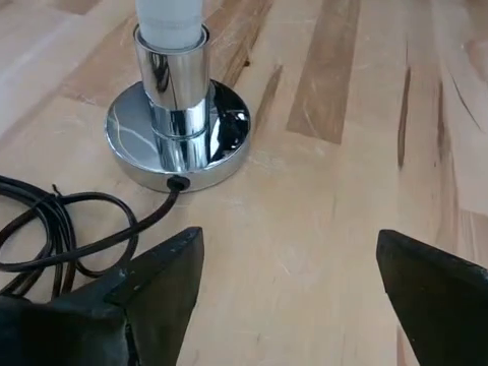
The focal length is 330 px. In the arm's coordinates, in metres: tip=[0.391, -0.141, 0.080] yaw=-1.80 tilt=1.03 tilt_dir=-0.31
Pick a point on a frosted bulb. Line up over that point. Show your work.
Frosted bulb: pixel (169, 16)
Going straight down, the gripper lands at: (248, 322)
Offset right in the image ~ -0.051 m
Offset up in the image ~ 0.099 m
Image right, in the arm's axes = (cos(yaw), sin(yaw)) = (cos(-1.80), sin(-1.80)) = (-0.227, -0.974)
Image up, in the arm's axes = (-sin(yaw), cos(yaw)) = (0.974, -0.227)
Move = offset right * image right + offset up * image up = -0.051 * (-0.227, -0.974) + 0.099 * (0.974, -0.227) = (0.108, 0.027) m
Goal = tip + move = (0.391, -0.141) + (0.108, 0.027) = (0.499, -0.114) m
Distance to move = sqrt(0.108**2 + 0.027**2) = 0.111 m
Already lined up (within 0.02 m)? 0.111 >= 0.02, so no
